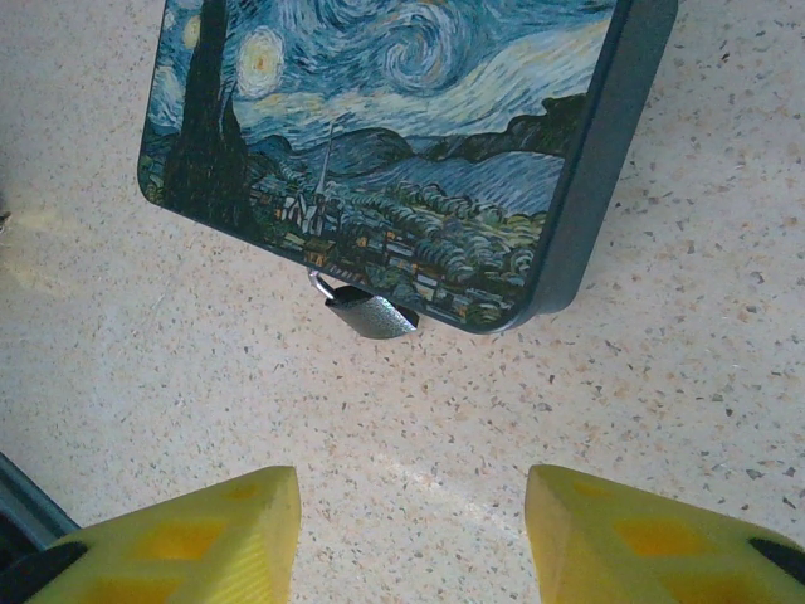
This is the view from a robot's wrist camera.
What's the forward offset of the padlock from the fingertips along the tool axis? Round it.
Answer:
12 cm
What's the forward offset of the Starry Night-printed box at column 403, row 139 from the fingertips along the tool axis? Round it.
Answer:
8 cm
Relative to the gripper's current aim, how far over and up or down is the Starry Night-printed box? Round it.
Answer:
left: 0 cm, up: 5 cm
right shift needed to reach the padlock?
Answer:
no
